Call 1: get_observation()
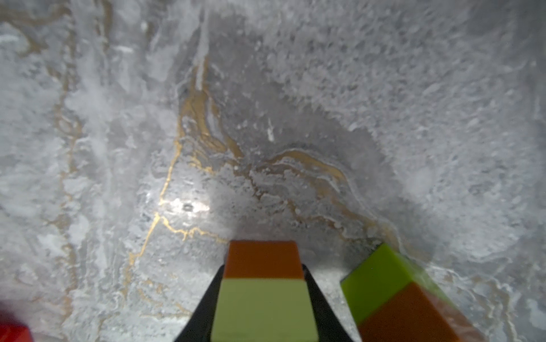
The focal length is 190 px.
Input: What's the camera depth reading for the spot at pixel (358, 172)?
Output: Somewhere near 78 mm.
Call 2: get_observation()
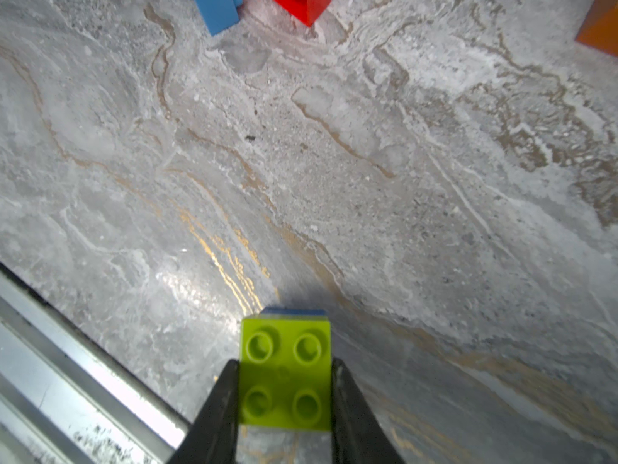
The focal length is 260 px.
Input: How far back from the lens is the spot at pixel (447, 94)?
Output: It's about 139 mm away.
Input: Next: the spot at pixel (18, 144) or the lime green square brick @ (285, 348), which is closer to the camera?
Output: Pretty sure it's the lime green square brick @ (285, 348).
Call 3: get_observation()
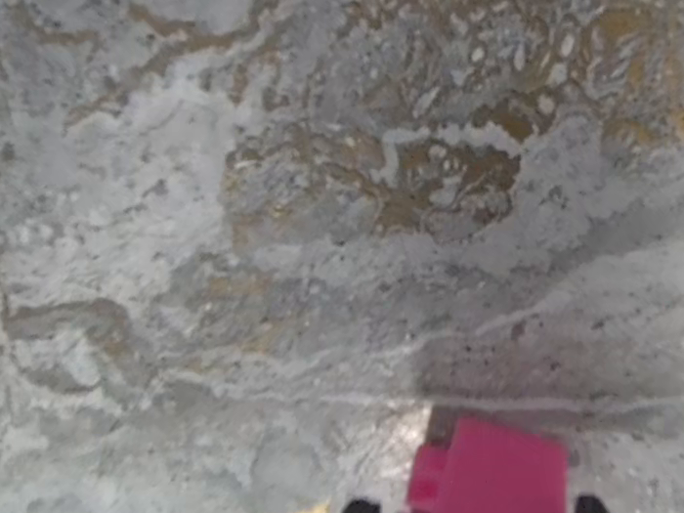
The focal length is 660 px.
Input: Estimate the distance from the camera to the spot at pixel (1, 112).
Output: Around 128 mm.
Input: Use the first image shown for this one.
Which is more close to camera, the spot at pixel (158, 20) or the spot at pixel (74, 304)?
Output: The closer one is the spot at pixel (158, 20).
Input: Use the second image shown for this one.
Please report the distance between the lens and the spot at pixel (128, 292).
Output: Approximately 133 mm.
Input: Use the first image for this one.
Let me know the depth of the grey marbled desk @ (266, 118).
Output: Roughly 69 mm from the viewpoint.
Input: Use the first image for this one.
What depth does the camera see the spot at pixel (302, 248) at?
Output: Its depth is about 91 mm.
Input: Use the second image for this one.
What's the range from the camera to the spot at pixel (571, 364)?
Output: 125 mm from the camera.
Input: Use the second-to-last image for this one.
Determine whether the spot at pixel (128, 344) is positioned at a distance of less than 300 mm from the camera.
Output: yes
